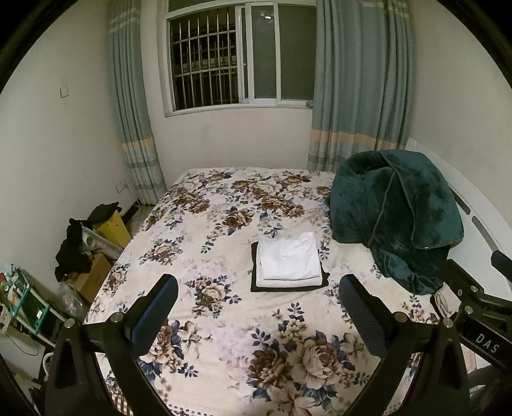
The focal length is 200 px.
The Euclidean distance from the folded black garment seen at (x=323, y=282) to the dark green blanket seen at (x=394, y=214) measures 51 centimeters.
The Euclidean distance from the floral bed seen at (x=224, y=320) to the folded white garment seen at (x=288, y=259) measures 34 centimeters.
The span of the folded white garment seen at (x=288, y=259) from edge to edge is 22 centimeters.
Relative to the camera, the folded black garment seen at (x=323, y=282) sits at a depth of 76 centimeters.
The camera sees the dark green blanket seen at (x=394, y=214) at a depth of 82 centimeters.
